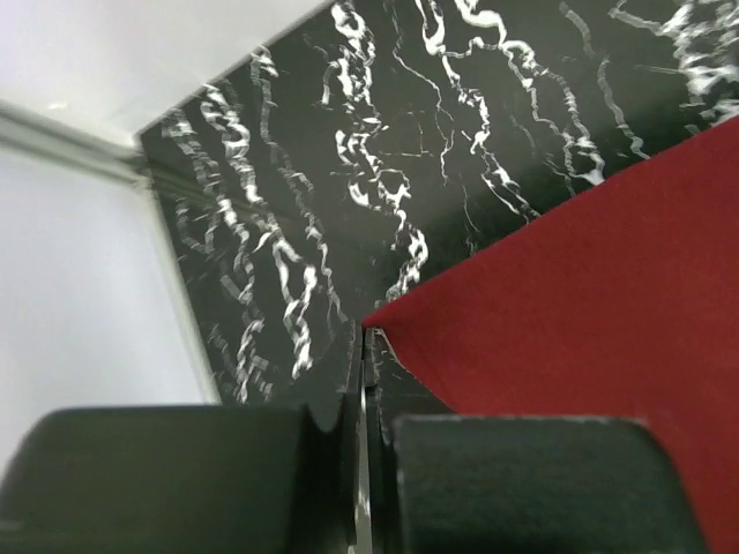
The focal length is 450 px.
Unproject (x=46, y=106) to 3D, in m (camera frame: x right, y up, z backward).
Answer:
(-0.307, 0.165, -0.422)

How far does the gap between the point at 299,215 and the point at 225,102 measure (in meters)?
0.155

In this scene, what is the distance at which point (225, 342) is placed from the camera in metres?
0.449

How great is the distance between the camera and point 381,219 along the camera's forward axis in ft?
1.322

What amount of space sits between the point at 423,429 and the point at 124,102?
0.531 meters

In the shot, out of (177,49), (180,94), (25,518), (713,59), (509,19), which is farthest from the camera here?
(180,94)

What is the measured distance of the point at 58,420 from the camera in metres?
0.035

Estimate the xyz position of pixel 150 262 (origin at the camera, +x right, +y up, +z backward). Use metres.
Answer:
(-0.247, 0.021, -0.502)

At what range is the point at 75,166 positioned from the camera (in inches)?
18.28

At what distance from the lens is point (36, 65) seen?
0.379 m

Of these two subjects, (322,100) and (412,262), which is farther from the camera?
(322,100)

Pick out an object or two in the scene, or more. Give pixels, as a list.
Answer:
- cloth (577, 300)

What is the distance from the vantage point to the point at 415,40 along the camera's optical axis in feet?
1.324

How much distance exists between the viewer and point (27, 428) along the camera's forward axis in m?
0.327

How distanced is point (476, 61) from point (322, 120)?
148 millimetres

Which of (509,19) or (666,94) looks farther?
(509,19)

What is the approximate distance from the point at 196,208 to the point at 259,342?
0.523ft

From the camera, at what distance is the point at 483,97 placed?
38.0 centimetres
